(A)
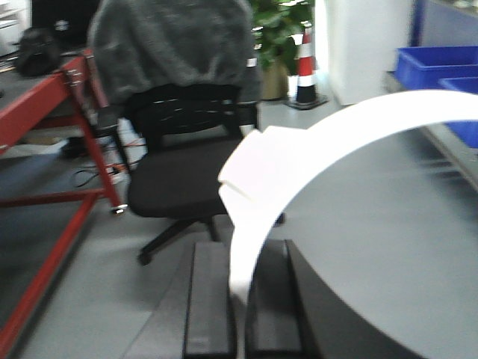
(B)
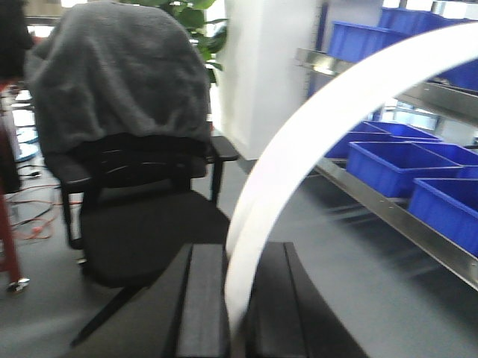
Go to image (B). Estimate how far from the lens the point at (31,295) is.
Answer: Approx. 149 centimetres
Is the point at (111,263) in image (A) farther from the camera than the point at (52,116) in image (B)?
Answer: Yep
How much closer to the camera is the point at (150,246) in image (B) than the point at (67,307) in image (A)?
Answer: 28 centimetres
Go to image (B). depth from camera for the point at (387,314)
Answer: Approx. 151 centimetres
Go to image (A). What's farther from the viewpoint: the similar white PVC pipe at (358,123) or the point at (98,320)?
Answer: The point at (98,320)
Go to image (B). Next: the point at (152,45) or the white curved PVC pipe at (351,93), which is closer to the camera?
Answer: The white curved PVC pipe at (351,93)
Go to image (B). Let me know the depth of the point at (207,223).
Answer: Approx. 132 centimetres
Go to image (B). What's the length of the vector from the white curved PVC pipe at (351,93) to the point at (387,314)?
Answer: Approx. 168 centimetres
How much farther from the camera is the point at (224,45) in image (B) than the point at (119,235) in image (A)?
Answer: 79 centimetres
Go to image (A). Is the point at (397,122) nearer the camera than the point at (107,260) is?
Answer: Yep
